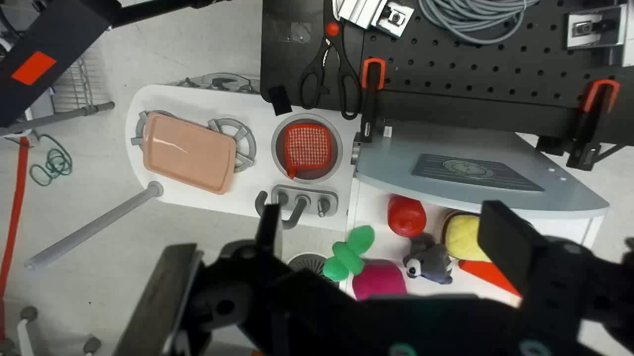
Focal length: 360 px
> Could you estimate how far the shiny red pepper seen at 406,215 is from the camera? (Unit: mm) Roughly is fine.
366
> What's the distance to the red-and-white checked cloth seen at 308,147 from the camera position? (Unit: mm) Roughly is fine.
850
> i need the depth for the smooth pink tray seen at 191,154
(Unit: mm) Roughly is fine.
853
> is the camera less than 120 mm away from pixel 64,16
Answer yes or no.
no
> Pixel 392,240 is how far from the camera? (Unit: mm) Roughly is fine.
429
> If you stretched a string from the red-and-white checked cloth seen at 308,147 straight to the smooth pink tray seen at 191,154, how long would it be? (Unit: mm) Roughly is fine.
276
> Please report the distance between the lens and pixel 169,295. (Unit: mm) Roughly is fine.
95
